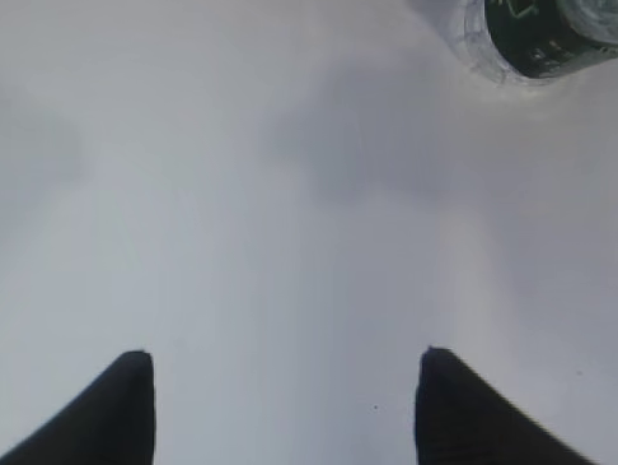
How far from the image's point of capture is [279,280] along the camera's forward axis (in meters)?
0.28

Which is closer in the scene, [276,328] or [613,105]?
[276,328]

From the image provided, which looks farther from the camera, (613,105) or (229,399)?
(613,105)

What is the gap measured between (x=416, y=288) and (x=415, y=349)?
0.092 feet

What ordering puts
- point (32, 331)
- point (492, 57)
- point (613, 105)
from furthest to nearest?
point (613, 105) → point (492, 57) → point (32, 331)

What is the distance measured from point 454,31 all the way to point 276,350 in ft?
0.56

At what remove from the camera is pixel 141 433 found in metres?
0.11

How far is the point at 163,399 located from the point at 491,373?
0.496 ft

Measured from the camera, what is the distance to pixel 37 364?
267 millimetres

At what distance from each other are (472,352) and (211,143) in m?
0.15

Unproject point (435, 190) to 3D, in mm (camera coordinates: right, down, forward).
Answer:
(59, -20, 299)

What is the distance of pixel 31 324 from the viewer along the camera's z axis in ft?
0.88

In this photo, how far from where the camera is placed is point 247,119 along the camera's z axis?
11.25 inches

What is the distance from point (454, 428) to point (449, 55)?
0.24 meters

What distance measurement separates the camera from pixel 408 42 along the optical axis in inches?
11.80

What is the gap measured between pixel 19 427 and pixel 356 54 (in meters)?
0.22

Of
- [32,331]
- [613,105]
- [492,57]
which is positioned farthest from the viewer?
[613,105]

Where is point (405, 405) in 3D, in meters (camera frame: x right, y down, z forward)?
(0.044, 0.079, 0.291)

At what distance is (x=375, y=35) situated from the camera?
29.7 centimetres

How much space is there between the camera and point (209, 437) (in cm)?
27.6

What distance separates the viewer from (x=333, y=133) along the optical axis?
0.958 feet

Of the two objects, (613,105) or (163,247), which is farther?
(613,105)

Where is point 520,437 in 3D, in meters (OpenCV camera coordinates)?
(0.029, 0.028, 0.087)
